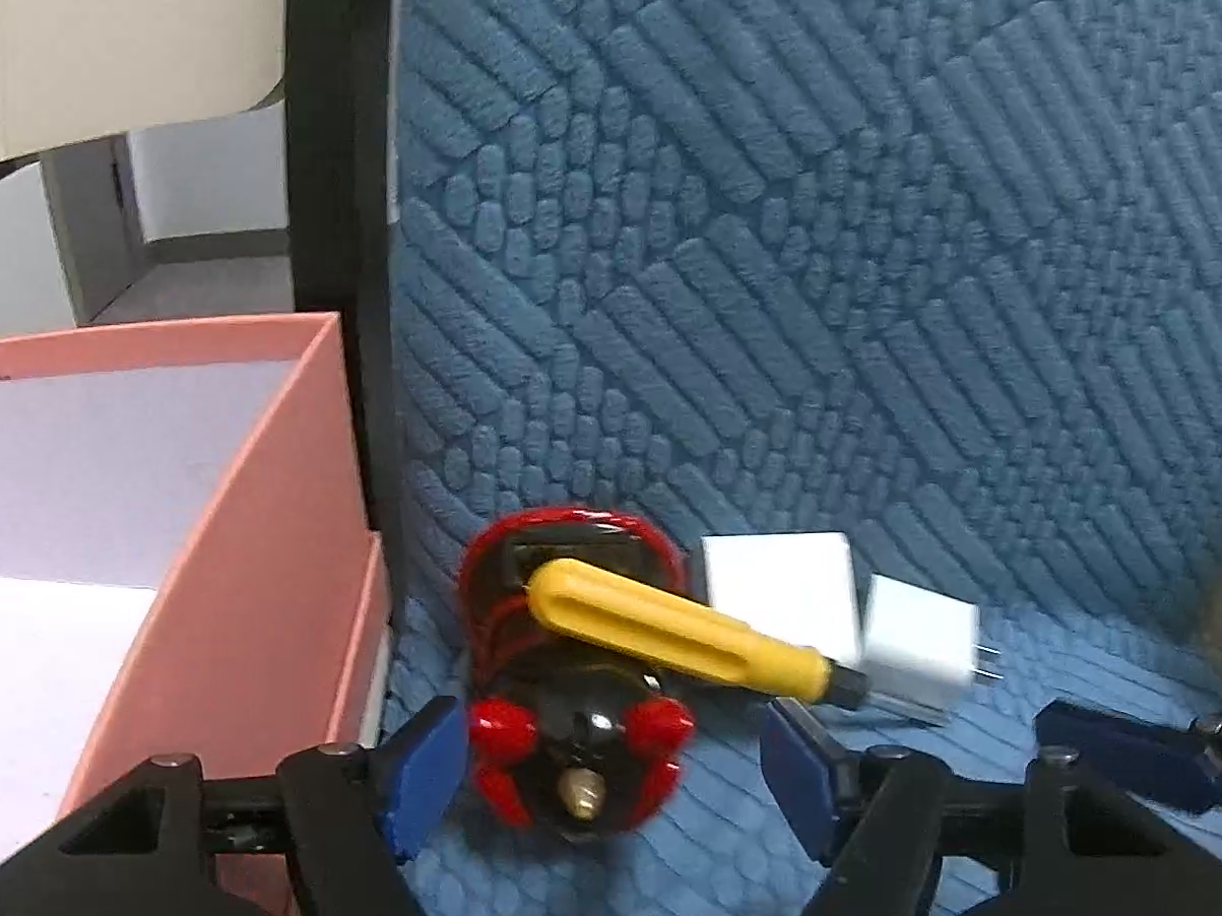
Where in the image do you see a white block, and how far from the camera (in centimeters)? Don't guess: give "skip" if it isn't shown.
(780, 580), 27.1 centimeters
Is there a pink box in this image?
yes
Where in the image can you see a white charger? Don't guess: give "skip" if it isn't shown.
(916, 655)
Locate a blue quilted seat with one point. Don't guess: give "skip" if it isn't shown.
(1084, 655)
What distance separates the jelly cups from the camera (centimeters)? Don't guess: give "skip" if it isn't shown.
skip
